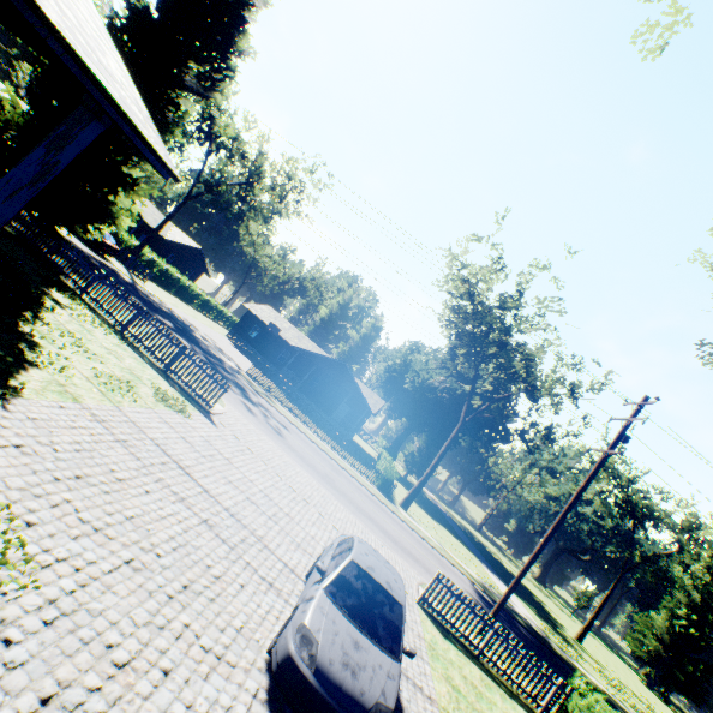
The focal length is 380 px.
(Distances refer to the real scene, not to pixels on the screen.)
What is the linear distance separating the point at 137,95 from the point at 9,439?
17.5ft

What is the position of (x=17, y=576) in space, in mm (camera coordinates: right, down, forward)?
(-3679, 2395, 4304)

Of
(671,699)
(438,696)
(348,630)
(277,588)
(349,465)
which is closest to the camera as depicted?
(348,630)

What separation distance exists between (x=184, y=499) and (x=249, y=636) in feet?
10.3

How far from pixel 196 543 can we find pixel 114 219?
51.9ft

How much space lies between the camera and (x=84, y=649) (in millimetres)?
4142

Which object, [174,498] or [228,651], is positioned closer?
[228,651]

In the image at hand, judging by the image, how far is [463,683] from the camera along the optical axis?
33.7 ft

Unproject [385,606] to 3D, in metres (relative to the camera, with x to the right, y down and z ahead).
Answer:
(0.53, 4.43, 6.84)

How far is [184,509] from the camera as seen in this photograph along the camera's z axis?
7.81 m

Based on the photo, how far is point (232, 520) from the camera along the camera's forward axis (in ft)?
29.0

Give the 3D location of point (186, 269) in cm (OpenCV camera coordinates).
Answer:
(-2379, -1222, 5447)

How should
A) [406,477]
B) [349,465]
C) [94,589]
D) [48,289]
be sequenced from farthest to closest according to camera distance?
1. [406,477]
2. [349,465]
3. [48,289]
4. [94,589]

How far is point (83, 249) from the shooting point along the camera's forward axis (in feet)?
87.5

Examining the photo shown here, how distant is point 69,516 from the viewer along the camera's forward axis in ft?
18.2

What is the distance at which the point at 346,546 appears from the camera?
8168 mm

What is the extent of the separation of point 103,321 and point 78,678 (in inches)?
546

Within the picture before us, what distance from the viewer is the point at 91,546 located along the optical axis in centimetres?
537

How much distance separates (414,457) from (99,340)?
57504mm

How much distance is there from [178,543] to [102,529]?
4.48ft

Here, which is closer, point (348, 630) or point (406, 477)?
point (348, 630)

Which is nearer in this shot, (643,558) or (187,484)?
(187,484)

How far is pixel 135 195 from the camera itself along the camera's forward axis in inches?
677
